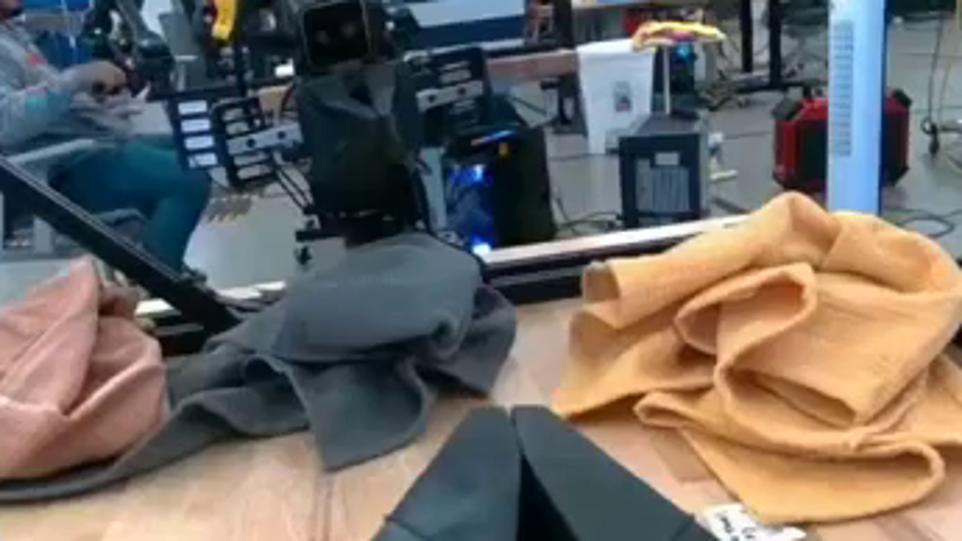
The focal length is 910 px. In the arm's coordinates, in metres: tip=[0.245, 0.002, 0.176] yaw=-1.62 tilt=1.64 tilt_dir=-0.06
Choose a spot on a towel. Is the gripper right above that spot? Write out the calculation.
Towel: pixel (765, 336)
Going straight down, the gripper lands: below the picture
Gap right in the picture ≈ 0.161 m
Gap up in the picture ≈ 0.357 m
Picture right, in the arm's axes = (cos(yaw), sin(yaw)) = (cos(-1.62), sin(-1.62)) = (-0.049, -0.999)
Picture up, in the arm's axes = (-sin(yaw), cos(yaw)) = (0.999, -0.049)
Move = gap right × picture right + gap up × picture up = 0.161 × (-0.049, -0.999) + 0.357 × (0.999, -0.049) = (0.349, -0.178) m
Target = tip + move = (0.245, 0.002) + (0.349, -0.178) = (0.594, -0.176) m
Distance to move = √(0.349² + (-0.178)²) = 0.392 m
Lined up (within 0.02 m)? 0.392 ≥ 0.02, so no
